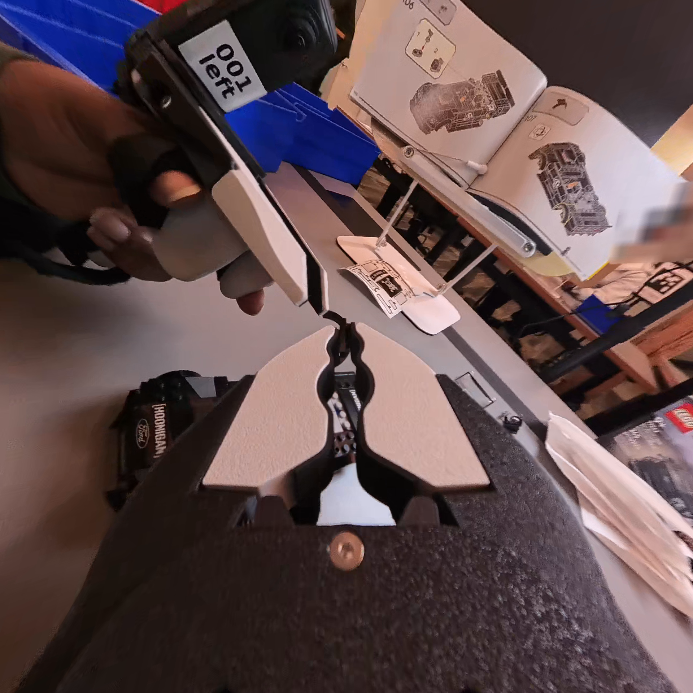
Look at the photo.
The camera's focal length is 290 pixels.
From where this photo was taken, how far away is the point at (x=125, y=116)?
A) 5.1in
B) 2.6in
A) 5.1in
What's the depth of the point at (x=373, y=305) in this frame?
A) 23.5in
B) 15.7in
B) 15.7in
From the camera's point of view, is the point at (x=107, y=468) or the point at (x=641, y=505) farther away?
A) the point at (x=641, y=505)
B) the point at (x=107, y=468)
A) the point at (x=641, y=505)
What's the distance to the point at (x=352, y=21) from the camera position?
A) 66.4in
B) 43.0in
A) 66.4in
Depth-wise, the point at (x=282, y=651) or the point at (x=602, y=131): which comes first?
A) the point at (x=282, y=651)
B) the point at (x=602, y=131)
A) the point at (x=282, y=651)
